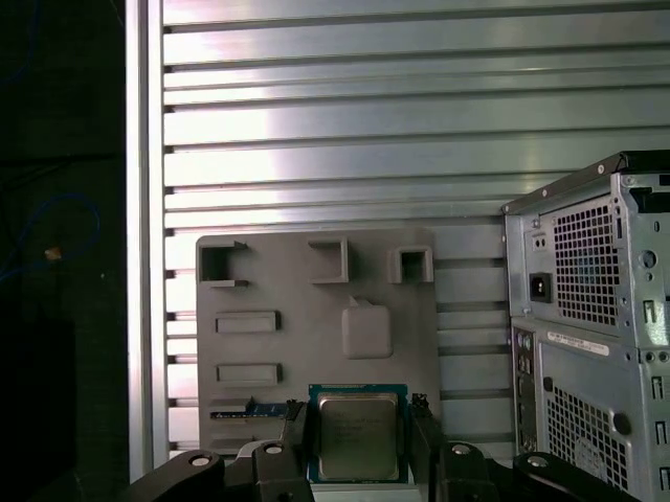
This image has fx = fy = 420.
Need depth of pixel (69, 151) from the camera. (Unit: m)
approximately 1.270 metres
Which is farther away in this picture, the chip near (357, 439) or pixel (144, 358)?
pixel (144, 358)
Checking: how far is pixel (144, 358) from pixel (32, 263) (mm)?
approximately 1150 millimetres
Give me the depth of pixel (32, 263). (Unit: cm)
approximately 125.7 centimetres
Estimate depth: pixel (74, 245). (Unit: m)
approximately 1.259 metres
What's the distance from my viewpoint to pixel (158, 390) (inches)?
approximately 15.1 inches
